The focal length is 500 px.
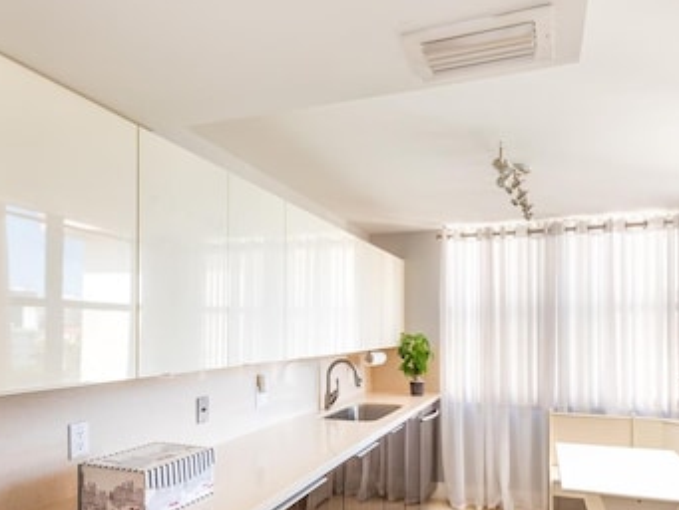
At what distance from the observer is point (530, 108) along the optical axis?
2.02 metres

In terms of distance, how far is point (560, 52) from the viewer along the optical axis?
128 cm

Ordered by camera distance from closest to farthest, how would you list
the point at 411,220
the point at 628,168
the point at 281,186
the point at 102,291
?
the point at 102,291 → the point at 628,168 → the point at 281,186 → the point at 411,220

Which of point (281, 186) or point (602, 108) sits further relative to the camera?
point (281, 186)

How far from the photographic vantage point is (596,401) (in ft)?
11.6

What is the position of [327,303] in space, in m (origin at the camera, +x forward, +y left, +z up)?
(2.82, 0.06, -0.29)

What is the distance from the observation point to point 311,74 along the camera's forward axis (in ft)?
4.78

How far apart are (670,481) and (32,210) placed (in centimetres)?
278

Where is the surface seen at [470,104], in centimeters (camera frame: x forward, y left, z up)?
(200, -52, 57)

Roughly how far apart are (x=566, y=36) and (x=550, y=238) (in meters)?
2.85

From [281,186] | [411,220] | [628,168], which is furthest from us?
[411,220]

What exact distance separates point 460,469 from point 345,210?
224cm

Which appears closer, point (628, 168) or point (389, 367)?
point (628, 168)

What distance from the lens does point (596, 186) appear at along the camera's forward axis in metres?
2.98

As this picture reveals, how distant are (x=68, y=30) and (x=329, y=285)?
184cm

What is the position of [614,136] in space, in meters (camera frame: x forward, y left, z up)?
(2.26, -1.25, 0.52)

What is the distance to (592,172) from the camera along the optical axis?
2737 mm

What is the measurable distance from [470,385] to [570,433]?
82 centimetres

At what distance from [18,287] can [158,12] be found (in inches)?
27.2

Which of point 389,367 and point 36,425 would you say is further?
point 389,367

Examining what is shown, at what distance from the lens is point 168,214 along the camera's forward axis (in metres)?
1.67

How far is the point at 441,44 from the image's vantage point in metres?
1.28

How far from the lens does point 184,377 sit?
214 cm
